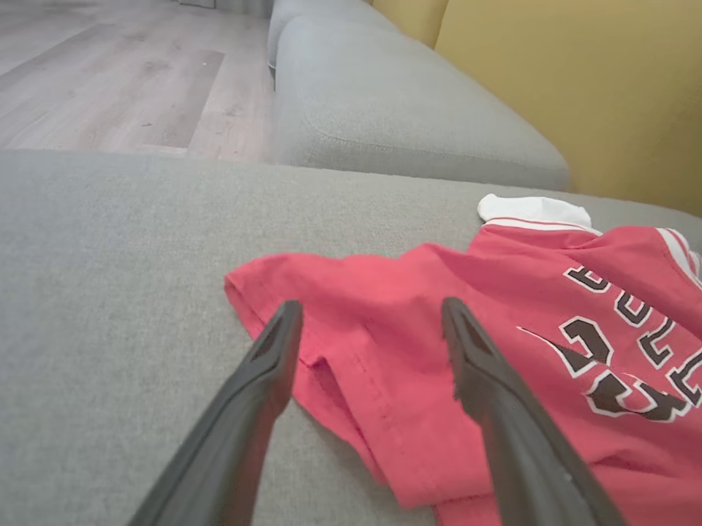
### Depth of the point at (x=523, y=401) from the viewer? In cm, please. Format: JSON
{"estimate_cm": 6.6}

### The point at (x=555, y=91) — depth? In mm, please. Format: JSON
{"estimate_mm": 811}

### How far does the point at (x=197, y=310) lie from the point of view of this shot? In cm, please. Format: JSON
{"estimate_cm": 21.1}

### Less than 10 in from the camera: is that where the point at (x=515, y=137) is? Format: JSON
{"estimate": false}

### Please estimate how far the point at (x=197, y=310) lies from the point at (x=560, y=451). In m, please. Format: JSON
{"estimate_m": 0.198}

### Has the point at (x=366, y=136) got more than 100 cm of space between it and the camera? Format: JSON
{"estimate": false}

